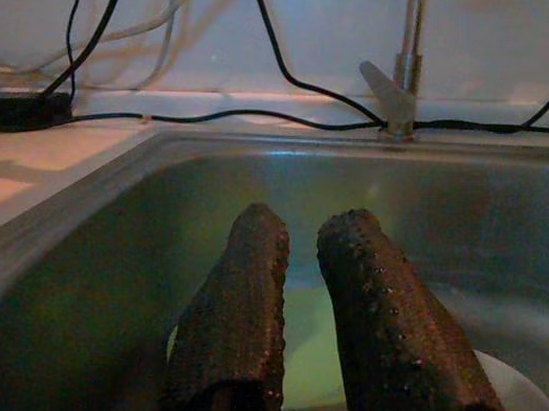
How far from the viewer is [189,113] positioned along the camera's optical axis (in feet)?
1.697

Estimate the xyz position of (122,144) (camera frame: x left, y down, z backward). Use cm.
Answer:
(15.9, -6.4, -43.7)

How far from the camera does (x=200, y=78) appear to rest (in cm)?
51.2

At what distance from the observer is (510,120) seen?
0.480 m

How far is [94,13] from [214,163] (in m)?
0.241

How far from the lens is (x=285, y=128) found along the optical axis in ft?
1.620

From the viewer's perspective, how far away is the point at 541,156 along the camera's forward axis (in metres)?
0.410

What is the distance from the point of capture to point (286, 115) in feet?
1.636

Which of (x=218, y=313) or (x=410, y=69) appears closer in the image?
(x=218, y=313)

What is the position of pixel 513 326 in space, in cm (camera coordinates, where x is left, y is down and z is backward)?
(-24.6, 12.5, -42.8)

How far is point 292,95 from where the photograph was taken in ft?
1.650

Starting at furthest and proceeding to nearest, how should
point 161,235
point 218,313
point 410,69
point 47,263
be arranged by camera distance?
point 410,69 → point 161,235 → point 47,263 → point 218,313

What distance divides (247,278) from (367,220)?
0.032 metres

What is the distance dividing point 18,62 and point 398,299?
60.4 centimetres

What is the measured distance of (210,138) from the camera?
0.452 metres

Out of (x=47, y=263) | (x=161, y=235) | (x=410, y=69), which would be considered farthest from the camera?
(x=410, y=69)

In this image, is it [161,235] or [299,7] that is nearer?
[161,235]

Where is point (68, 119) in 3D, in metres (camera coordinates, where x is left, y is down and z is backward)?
(0.250, -0.105, -0.508)

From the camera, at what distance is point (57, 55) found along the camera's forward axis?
50.6cm

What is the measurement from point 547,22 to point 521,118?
0.104 m

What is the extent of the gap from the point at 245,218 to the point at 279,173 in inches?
13.48

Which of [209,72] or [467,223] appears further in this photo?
[209,72]

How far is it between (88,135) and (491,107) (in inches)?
18.27
